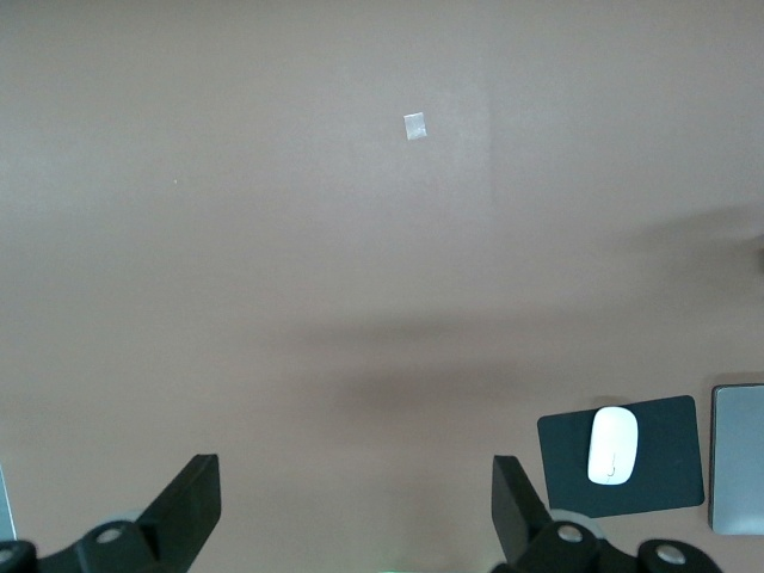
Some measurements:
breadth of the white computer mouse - 6.2 centimeters
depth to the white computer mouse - 61.4 centimeters
